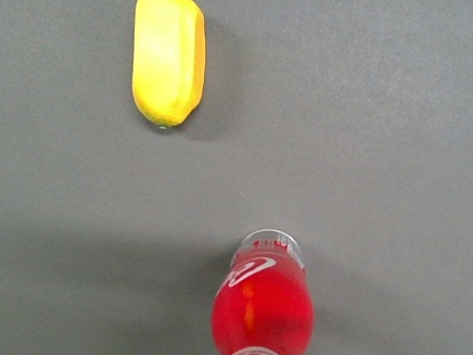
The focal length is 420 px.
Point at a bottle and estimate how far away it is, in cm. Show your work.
Location: (263, 318)
Opposite edges: (214, 339), (309, 339)
Apparent size = 309 - 214 = 95 px
True size ≈ 4.3 cm
Depth = focal length × true size / apparent size = 420 × 4.3 / 95 = 19.0 cm
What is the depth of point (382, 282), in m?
0.317
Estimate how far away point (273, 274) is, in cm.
20.4
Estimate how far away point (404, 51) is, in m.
0.289
